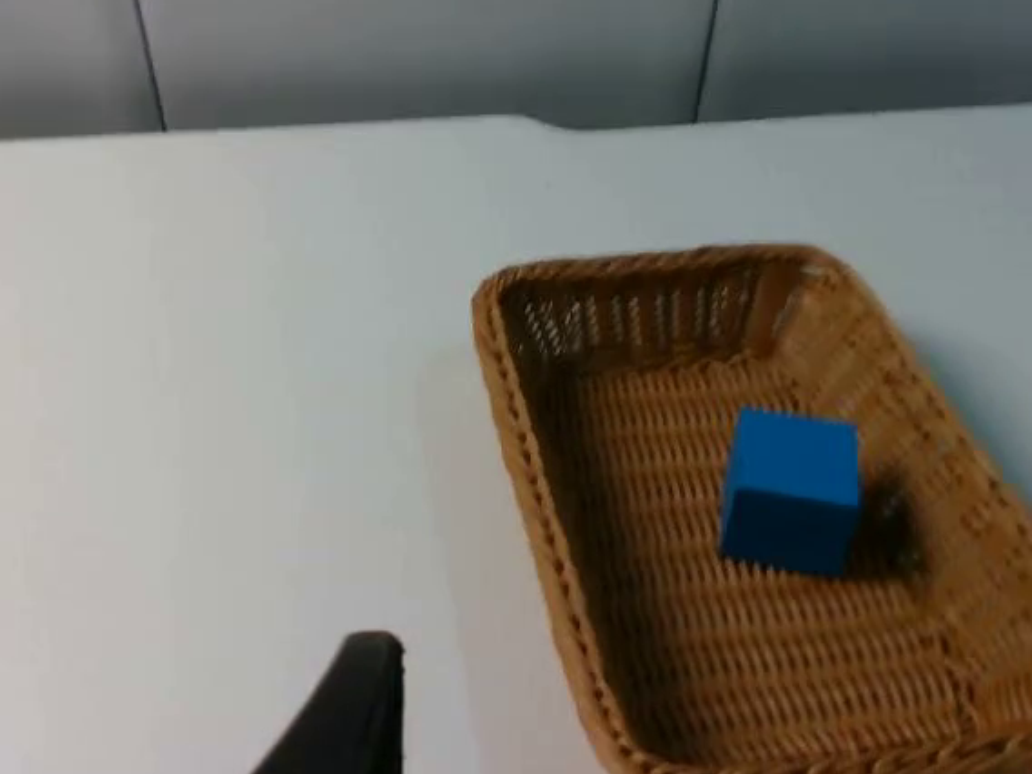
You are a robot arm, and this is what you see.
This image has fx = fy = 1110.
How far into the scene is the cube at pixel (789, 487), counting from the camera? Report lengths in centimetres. 46.0
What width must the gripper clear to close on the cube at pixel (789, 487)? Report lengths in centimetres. 5.3
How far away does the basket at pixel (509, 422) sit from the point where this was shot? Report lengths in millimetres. 489
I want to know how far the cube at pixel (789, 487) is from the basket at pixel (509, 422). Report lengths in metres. 0.120
